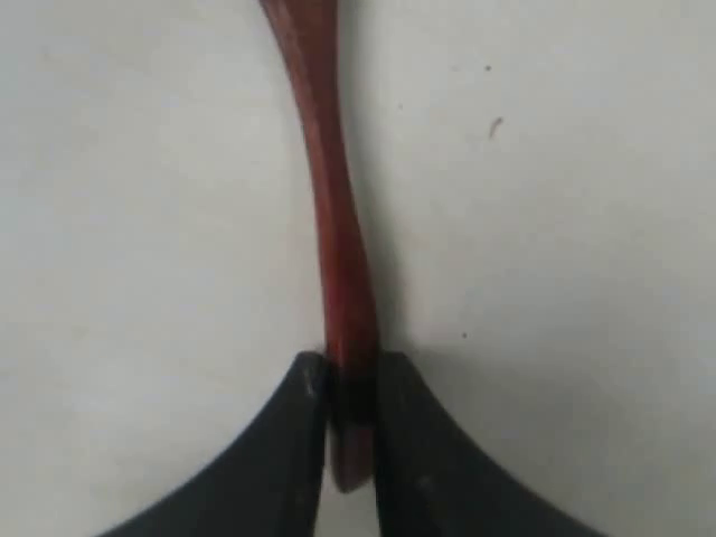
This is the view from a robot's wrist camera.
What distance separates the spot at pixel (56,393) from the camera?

approximately 11.0 cm

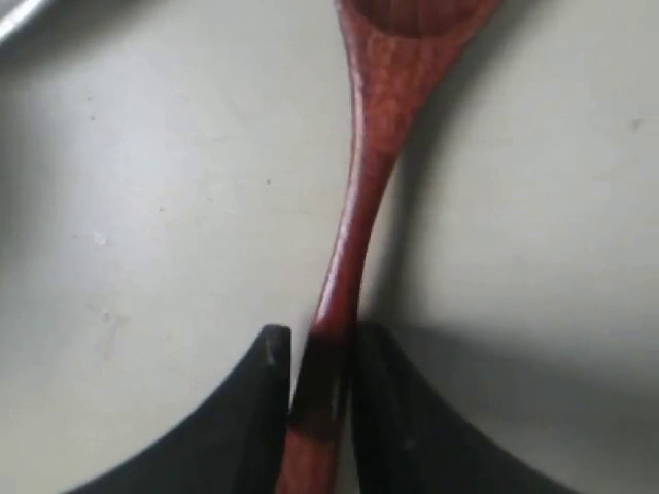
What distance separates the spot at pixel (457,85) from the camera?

approximately 10.9 cm

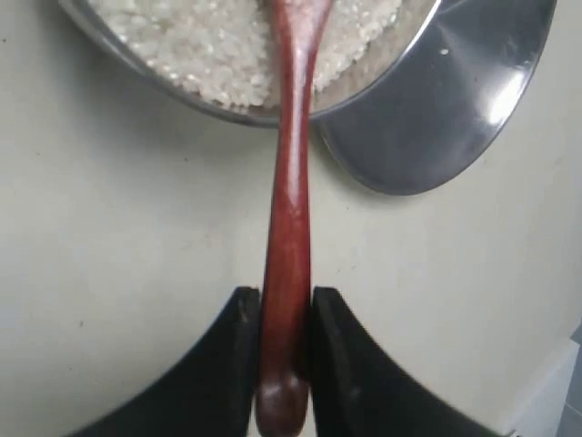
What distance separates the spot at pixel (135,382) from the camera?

approximately 21.6 cm

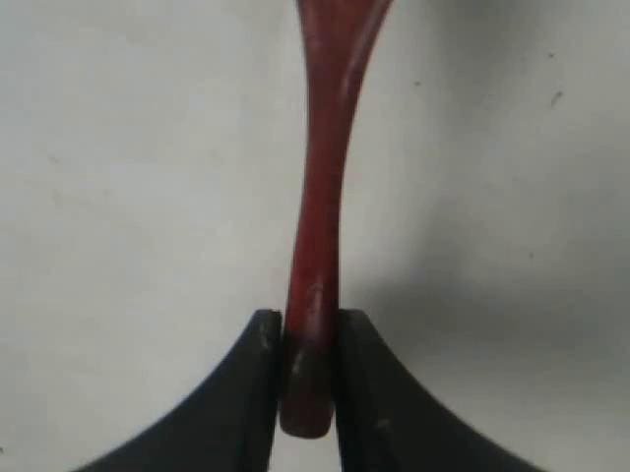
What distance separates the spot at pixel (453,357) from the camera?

approximately 18.2 cm

